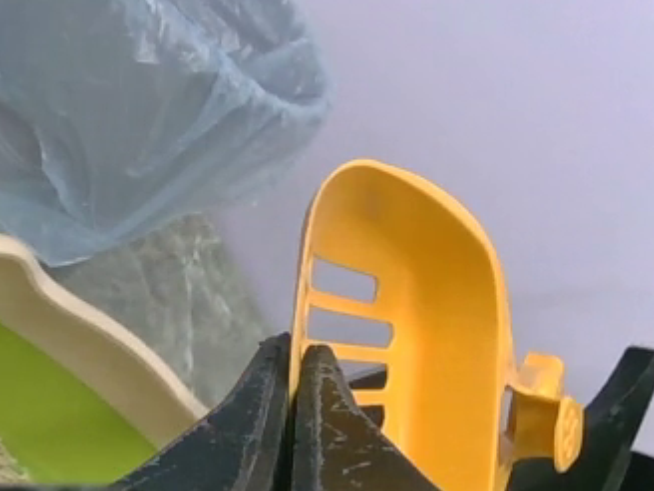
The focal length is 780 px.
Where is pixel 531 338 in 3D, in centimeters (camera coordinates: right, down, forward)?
(20.6, 9.3, 78.1)

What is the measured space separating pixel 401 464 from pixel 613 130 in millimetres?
721

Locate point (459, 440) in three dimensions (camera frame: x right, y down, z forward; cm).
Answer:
(3.5, 5.1, 20.4)

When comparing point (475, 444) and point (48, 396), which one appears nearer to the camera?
point (475, 444)

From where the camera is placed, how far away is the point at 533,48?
2.532ft

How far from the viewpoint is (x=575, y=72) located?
2.480ft

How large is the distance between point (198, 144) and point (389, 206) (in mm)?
268

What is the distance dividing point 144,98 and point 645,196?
51.6 centimetres

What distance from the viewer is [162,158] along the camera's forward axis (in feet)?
1.394

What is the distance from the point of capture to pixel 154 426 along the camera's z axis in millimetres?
470

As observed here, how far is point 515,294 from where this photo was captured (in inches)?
30.94

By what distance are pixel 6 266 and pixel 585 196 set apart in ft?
1.820

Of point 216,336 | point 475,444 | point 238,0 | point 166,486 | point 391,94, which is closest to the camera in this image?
point 166,486

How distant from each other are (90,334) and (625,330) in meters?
0.525

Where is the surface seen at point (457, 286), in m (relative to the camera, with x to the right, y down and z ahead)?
(0.035, 0.011, 0.208)

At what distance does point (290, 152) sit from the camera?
0.488 m

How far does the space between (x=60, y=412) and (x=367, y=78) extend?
19.92 inches

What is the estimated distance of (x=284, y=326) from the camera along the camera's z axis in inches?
34.95

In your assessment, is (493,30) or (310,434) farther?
(493,30)

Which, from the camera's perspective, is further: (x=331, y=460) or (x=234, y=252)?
(x=234, y=252)

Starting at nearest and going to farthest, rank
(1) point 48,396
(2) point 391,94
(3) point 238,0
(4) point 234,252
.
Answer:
1. (1) point 48,396
2. (3) point 238,0
3. (2) point 391,94
4. (4) point 234,252

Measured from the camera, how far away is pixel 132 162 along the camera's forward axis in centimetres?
42.2

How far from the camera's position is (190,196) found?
1.493ft
